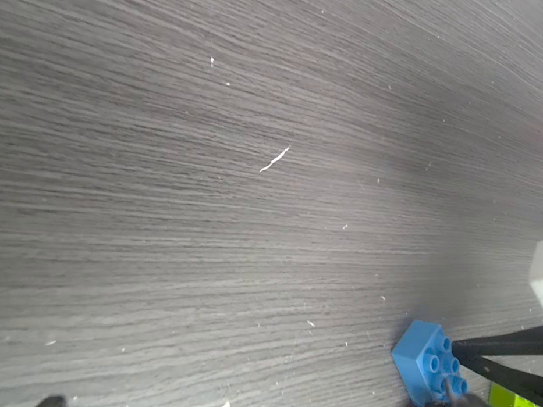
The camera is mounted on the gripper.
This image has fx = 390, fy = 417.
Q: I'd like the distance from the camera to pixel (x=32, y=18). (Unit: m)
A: 0.143 m.
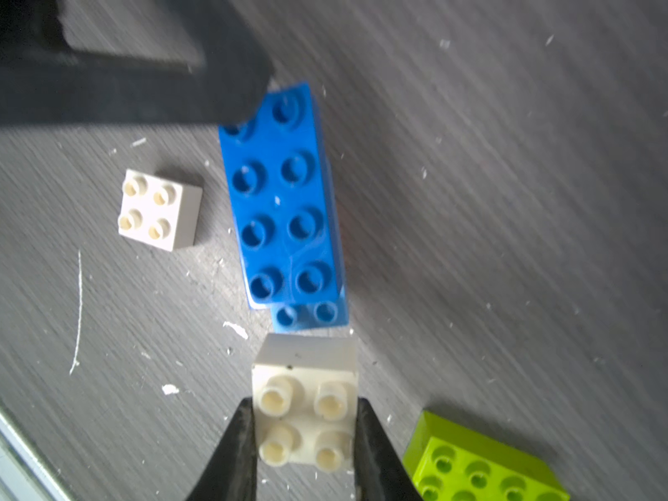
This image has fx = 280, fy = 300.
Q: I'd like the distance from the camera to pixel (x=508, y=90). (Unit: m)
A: 0.129 m.
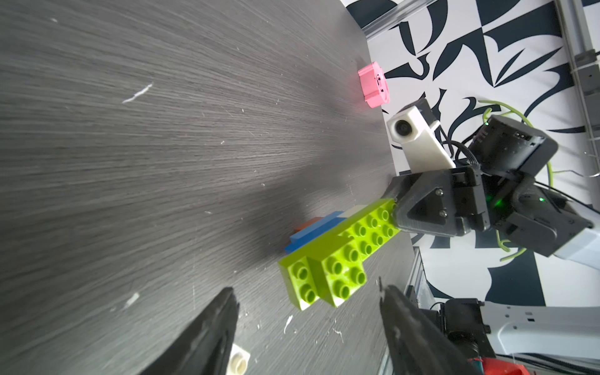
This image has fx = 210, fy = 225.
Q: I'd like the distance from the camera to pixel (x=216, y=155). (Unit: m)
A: 0.172 m.
